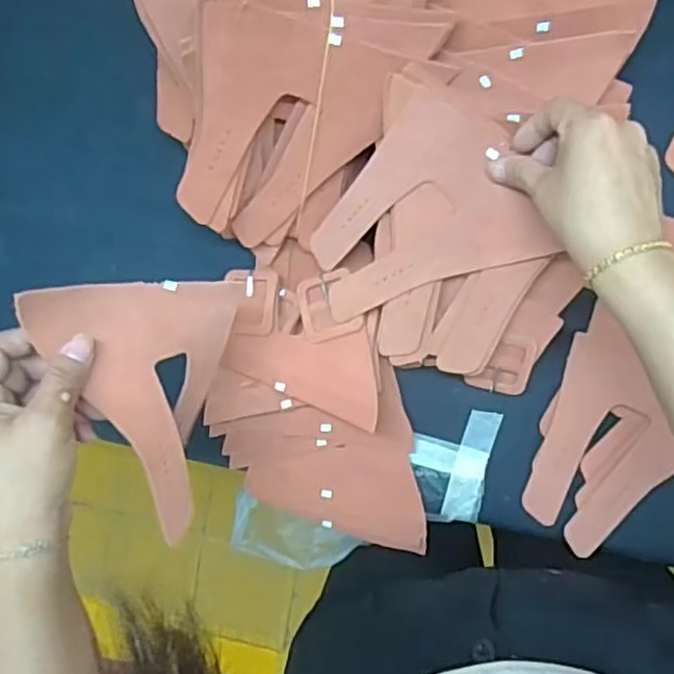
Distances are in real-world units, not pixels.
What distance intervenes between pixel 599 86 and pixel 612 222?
0.482 ft

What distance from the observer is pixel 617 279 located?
0.37m

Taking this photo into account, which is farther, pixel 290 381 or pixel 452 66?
pixel 290 381

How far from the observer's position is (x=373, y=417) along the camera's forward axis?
509 millimetres

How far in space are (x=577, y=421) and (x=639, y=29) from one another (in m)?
0.28

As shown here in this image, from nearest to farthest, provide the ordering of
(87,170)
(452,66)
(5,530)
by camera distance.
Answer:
1. (5,530)
2. (452,66)
3. (87,170)

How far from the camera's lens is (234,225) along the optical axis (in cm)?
52.5

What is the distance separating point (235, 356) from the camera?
551 mm

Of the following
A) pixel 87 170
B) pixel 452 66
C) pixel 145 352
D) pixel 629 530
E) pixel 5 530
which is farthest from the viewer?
pixel 87 170

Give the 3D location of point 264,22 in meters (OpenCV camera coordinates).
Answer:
(-0.044, -0.192, 0.425)

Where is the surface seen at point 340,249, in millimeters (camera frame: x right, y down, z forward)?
(3, -66, 524)

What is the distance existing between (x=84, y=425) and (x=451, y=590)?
0.27m

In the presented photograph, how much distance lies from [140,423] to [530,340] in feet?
0.90

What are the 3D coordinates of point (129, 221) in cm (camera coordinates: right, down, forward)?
(-17.7, -9.9, 59.5)

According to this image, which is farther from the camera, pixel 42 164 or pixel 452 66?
pixel 42 164

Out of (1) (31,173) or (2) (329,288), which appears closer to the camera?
(2) (329,288)

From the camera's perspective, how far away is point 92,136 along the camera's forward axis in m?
0.60

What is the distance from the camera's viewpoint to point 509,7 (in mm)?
469

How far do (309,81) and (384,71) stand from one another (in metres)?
0.05

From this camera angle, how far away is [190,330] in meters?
0.45

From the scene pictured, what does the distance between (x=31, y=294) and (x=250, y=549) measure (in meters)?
0.40

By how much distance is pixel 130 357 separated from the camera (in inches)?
16.43

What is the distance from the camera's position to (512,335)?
19.67 inches
